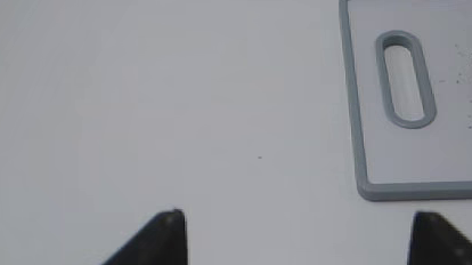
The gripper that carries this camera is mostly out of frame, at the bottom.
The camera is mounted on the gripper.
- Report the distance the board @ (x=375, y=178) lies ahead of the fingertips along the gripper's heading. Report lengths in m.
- Along the tool axis, the board @ (x=375, y=178) sits beyond the tool tip by 0.26 m.
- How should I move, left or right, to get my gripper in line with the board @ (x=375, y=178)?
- The board @ (x=375, y=178) lies to the gripper's right.
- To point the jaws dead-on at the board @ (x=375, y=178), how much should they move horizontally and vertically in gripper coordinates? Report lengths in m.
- To center the board @ (x=375, y=178) on the tool axis, the gripper moves 0.06 m right and 0.12 m down.
